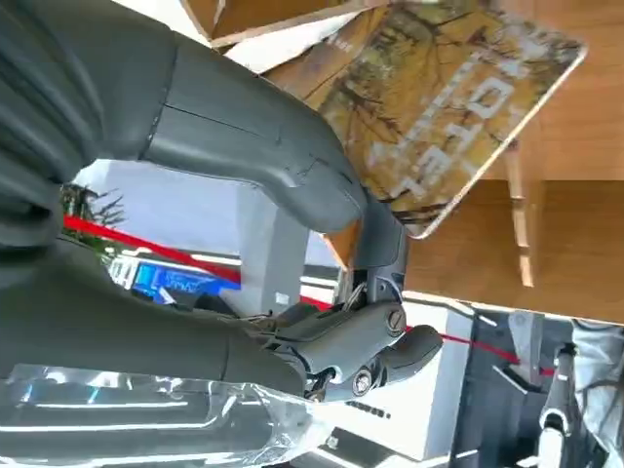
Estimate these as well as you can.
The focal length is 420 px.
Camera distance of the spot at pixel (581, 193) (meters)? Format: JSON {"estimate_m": 0.19}
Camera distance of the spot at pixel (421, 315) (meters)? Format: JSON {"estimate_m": 5.18}
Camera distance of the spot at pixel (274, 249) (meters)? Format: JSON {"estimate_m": 1.25}
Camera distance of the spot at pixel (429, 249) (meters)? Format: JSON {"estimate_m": 0.22}
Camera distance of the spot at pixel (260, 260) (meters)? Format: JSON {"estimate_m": 1.24}
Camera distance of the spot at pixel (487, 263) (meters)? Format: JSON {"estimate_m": 0.20}
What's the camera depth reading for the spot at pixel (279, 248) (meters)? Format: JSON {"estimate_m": 1.27}
